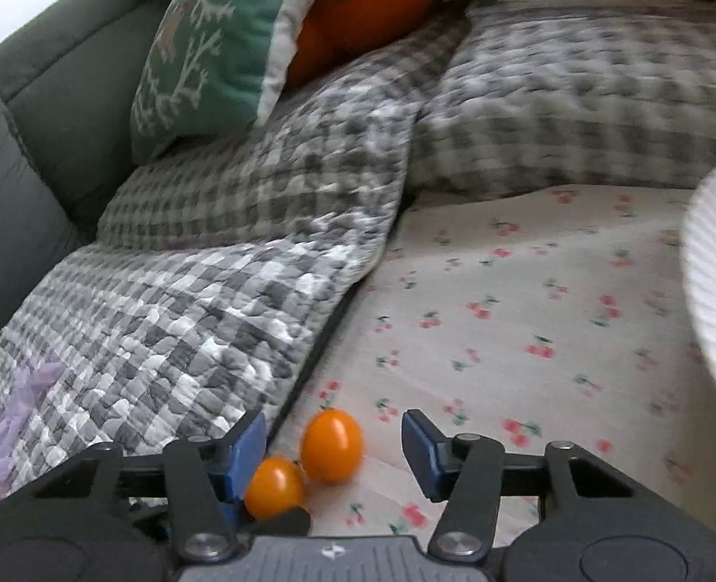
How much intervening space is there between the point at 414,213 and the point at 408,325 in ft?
0.325

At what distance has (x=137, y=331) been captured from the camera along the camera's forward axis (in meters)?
0.267

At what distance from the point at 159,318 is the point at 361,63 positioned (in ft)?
0.975

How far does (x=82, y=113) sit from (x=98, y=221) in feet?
0.624

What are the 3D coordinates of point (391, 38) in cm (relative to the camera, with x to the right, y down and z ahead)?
(4.1, -27.8, 41.3)

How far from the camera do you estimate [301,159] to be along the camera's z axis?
31.6 centimetres

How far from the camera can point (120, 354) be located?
0.257 meters

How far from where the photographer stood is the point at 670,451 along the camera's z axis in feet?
0.456

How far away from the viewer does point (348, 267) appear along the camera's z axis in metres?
0.253

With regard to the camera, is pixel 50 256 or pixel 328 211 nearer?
pixel 328 211

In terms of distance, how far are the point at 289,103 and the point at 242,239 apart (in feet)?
0.470

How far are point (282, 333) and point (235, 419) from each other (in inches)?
2.16

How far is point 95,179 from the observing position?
1.879 ft

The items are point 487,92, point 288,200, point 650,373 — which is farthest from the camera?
point 288,200

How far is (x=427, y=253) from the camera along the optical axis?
0.928 feet

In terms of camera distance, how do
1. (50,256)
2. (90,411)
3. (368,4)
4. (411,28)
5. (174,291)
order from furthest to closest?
(50,256), (411,28), (368,4), (174,291), (90,411)

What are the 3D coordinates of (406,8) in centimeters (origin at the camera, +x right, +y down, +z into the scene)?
(5.7, -30.6, 39.0)

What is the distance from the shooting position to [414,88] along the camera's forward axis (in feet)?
1.183

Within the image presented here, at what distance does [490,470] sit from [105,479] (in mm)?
78

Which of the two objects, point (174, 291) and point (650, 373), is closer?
point (650, 373)

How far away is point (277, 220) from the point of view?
0.327m

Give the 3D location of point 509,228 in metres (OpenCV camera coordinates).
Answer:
(0.097, -0.041, 0.260)
